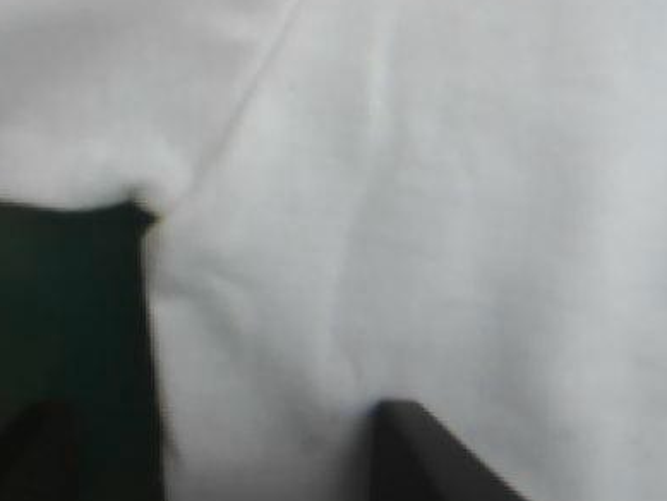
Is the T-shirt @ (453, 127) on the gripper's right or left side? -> right
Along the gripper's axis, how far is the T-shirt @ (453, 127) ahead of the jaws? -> 0.9 cm
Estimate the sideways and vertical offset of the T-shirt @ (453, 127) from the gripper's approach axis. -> 2.9 cm right, 4.6 cm up
